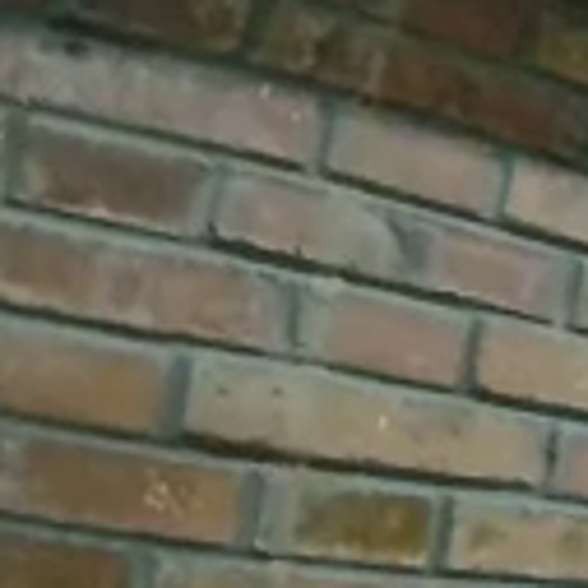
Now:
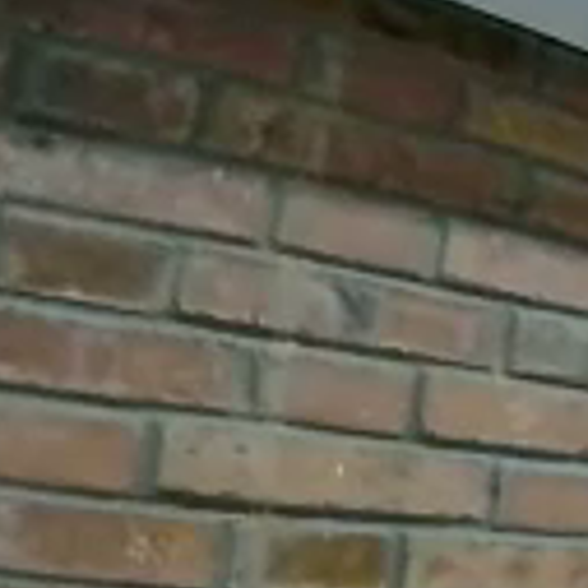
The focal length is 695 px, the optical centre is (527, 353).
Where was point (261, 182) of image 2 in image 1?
[312, 103]
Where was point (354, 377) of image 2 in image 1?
[404, 321]
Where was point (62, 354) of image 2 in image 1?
[84, 278]
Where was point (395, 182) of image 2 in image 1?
[458, 112]
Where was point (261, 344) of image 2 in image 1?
[304, 279]
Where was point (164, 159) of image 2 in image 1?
[207, 71]
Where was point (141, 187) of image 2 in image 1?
[180, 100]
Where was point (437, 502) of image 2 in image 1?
[488, 464]
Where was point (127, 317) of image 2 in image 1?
[158, 241]
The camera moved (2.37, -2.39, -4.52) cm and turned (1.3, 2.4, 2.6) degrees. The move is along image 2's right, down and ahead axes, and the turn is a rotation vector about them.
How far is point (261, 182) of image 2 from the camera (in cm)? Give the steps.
Match in image 1: (312, 103)
Lens distortion: too large to triangulate
Depth by eye ≈ 45.7 cm
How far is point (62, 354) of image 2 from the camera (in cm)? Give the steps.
Match in image 1: (84, 278)
Lens distortion: too large to triangulate
Depth by eye ≈ 39.5 cm
